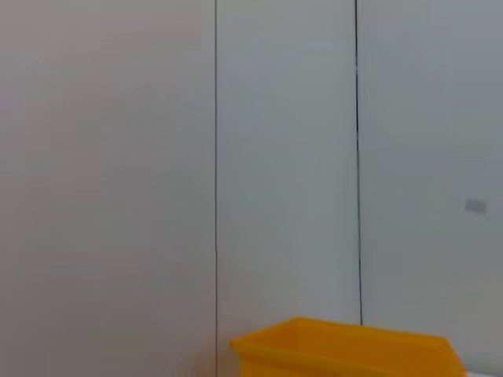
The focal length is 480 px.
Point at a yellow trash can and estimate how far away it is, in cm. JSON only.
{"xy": [346, 349], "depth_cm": 56.2}
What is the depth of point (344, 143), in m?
0.873
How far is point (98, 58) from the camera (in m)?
0.453
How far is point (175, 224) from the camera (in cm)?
52.4
